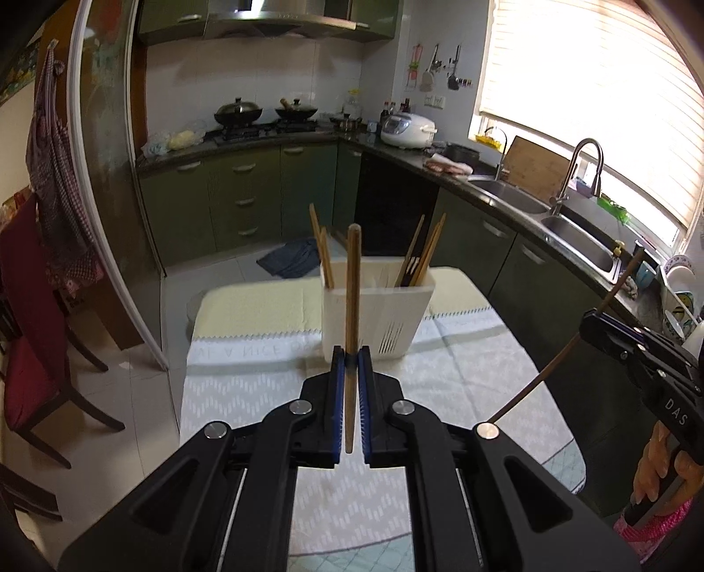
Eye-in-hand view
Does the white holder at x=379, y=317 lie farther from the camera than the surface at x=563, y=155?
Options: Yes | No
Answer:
No
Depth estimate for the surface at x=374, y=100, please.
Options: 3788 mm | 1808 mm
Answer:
1808 mm
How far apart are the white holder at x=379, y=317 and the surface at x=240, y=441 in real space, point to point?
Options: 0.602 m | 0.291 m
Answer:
0.291 m
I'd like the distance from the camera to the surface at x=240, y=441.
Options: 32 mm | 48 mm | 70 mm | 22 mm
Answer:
70 mm
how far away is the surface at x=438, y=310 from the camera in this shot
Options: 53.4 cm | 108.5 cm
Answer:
53.4 cm
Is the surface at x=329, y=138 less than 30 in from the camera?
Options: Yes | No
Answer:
No
